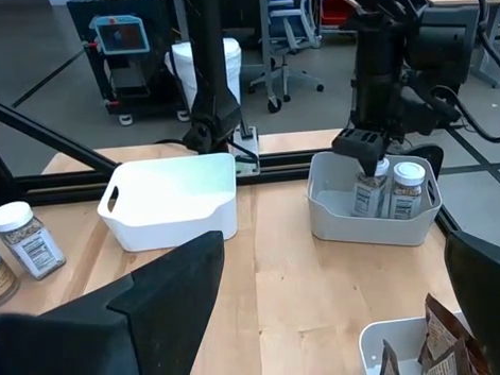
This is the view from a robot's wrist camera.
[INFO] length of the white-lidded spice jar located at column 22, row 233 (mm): 112
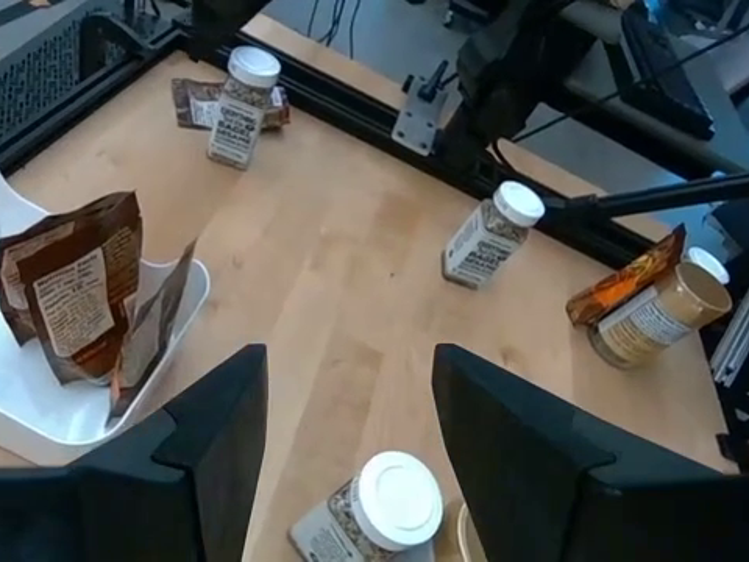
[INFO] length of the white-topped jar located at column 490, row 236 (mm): 112
